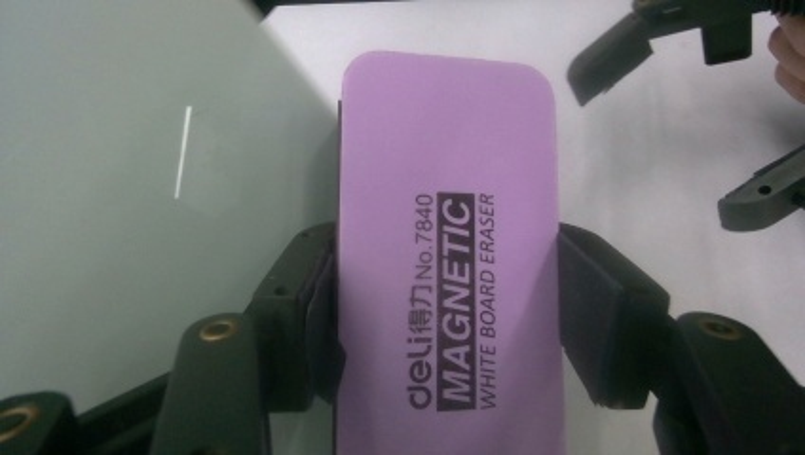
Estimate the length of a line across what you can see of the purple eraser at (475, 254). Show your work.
Actual span ≈ 4.4 cm
Endpoints: (338, 254), (555, 254)
Span in the image = 555 - 338 = 217 px
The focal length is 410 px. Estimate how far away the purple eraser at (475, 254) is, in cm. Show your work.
Distance from the camera = focal length * actual span / span in the image = 410 * 4.4 / 217 = 8.3 cm
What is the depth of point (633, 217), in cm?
21.6
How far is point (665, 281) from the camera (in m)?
0.193
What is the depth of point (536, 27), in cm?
33.7
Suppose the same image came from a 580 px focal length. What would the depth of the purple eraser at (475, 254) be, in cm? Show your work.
Distance from the camera = focal length * actual span / span in the image = 580 * 4.4 / 217 = 11.8 cm
